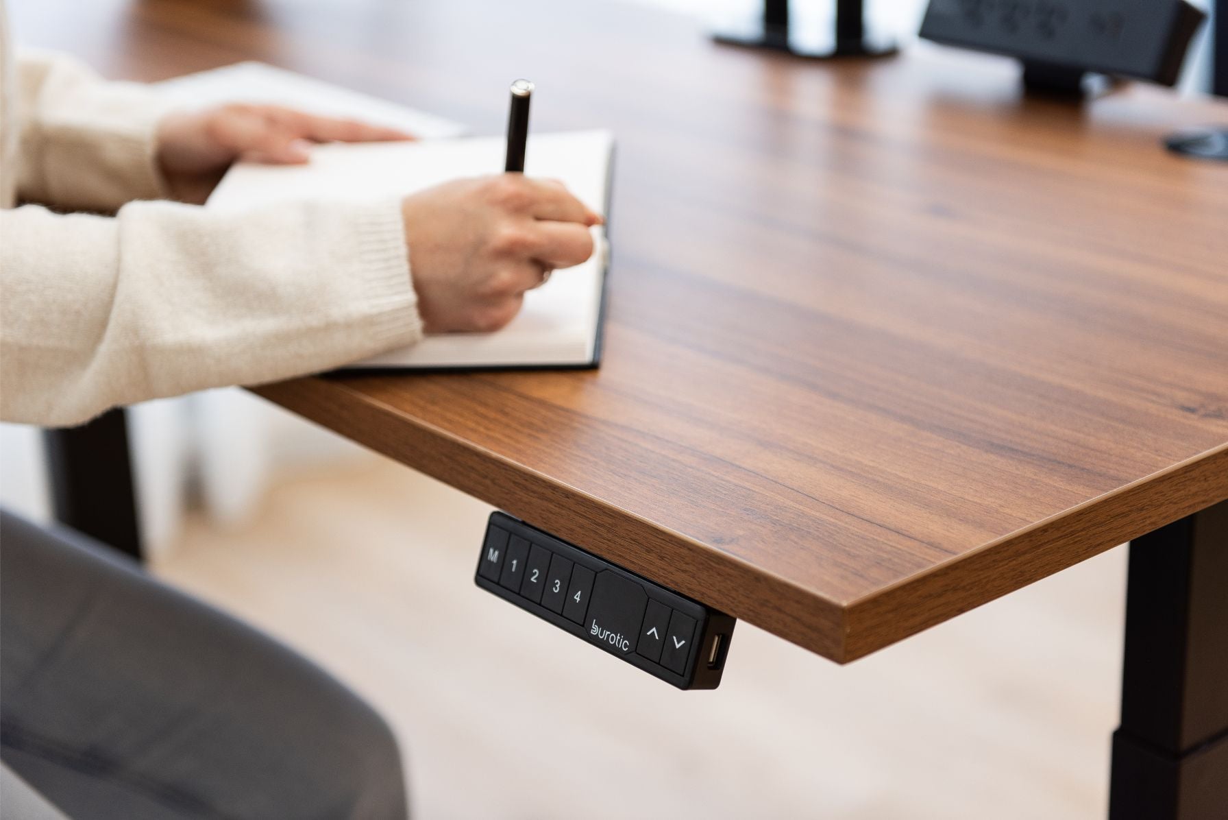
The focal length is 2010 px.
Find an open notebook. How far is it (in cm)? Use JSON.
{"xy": [430, 164], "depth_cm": 123.1}
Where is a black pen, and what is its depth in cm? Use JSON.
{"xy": [519, 125], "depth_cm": 105.9}
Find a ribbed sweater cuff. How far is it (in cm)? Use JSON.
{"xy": [387, 274], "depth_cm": 105.8}
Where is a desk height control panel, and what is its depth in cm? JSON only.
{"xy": [604, 604], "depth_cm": 95.5}
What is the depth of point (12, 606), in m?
1.274
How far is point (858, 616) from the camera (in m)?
0.869
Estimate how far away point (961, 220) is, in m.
1.286
